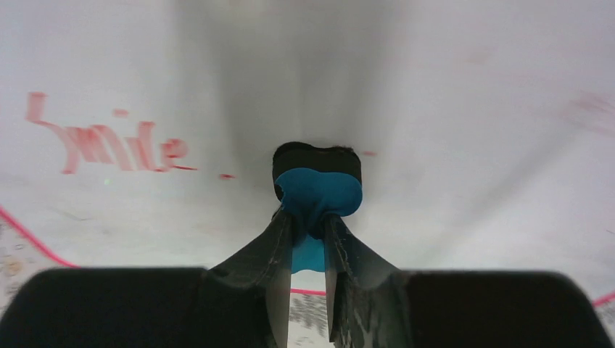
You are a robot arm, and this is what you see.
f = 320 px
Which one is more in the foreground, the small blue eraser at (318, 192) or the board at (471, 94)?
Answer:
The board.
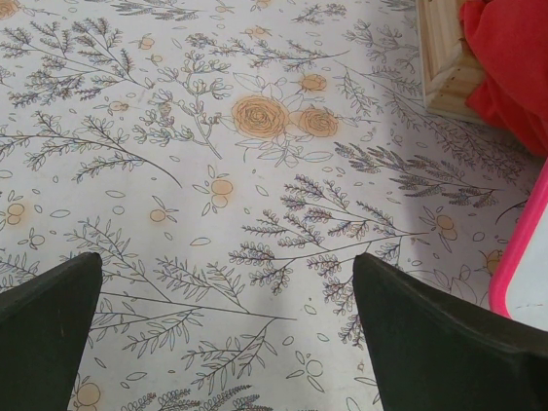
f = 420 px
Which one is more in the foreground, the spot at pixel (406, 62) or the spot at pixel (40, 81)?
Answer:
The spot at pixel (40, 81).
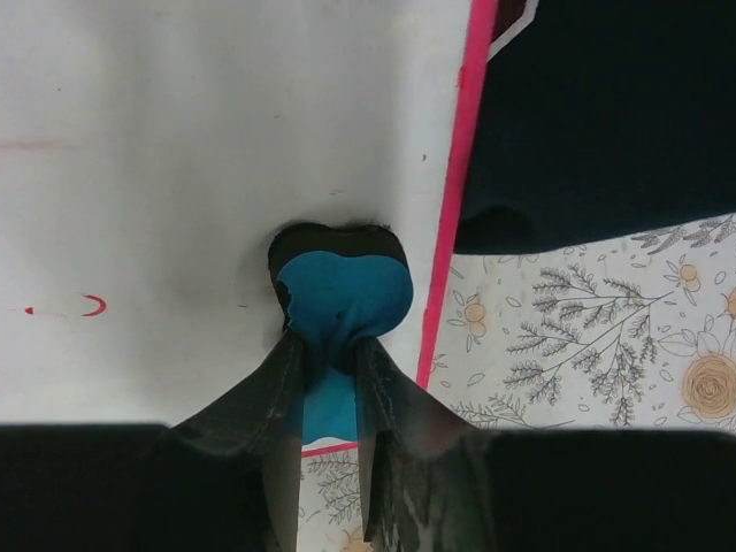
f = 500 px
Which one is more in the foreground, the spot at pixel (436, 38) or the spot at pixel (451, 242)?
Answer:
The spot at pixel (436, 38).
